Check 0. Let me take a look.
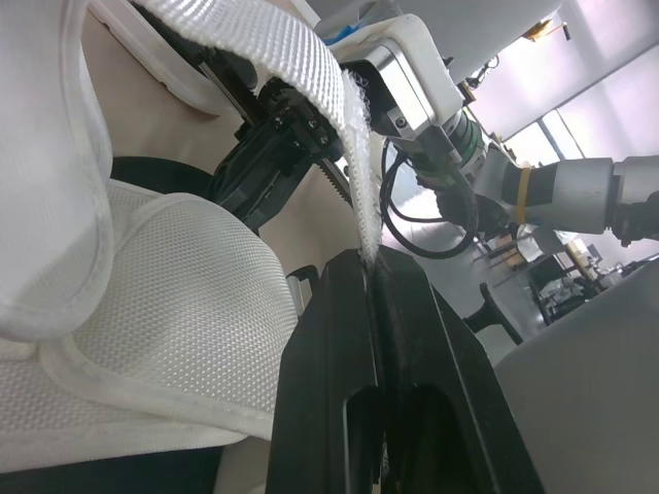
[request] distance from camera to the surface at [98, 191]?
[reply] The depth is 11.2 cm.
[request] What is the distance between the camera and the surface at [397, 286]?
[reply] About 7.2 cm.
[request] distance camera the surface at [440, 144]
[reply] Roughly 20.2 cm.
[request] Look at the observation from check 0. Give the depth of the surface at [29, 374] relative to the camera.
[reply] Depth: 9.5 cm.
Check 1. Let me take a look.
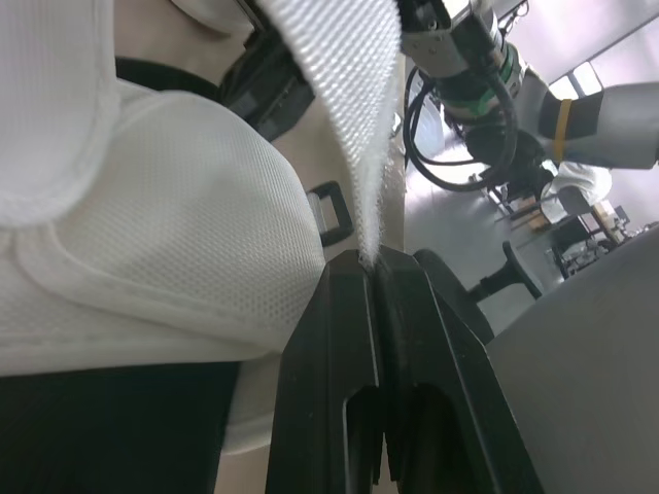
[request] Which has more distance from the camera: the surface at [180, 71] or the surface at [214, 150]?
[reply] Looks like the surface at [180, 71].
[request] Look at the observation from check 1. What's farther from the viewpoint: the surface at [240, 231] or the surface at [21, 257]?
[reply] Probably the surface at [240, 231].
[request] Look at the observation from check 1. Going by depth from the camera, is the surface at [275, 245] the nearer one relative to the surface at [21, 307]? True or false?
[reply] False
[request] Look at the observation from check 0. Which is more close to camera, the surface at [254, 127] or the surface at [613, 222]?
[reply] Pretty sure it's the surface at [254, 127].
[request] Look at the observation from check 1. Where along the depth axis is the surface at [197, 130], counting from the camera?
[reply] Around 11.7 cm.
